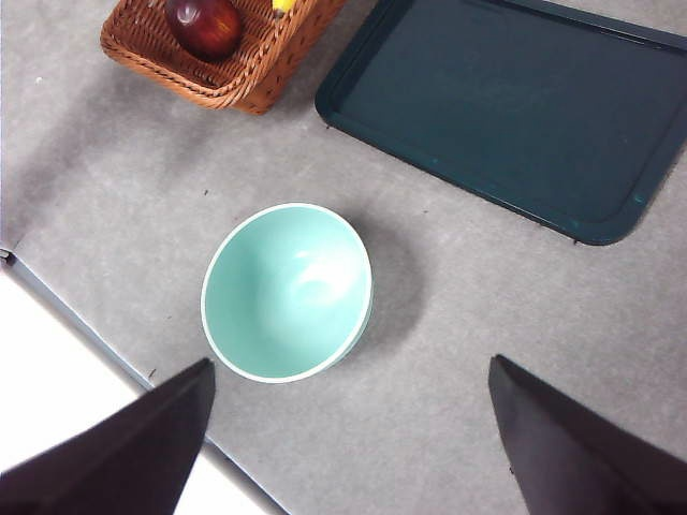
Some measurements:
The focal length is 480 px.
Prompt: how far is the dark teal tray at 515,97 off the gripper centerline, left or right? No need to be exact.
Response: 12 cm right

Prompt: How far forward until the jaws are level with the dark teal tray at 515,97? No need to be exact.
Response: 28 cm

